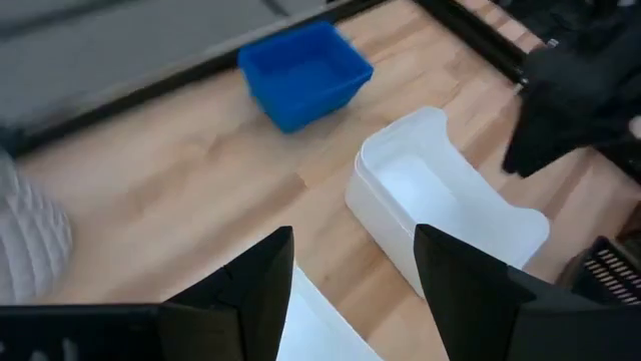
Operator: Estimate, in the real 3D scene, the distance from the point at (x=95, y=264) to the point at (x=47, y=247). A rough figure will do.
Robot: 57 millimetres.
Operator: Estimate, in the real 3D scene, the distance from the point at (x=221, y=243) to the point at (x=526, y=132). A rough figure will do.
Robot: 327 millimetres.
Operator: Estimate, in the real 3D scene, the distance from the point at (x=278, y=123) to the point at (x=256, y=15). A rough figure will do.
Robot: 1665 millimetres.
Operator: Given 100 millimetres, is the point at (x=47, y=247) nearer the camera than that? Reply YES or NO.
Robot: NO.
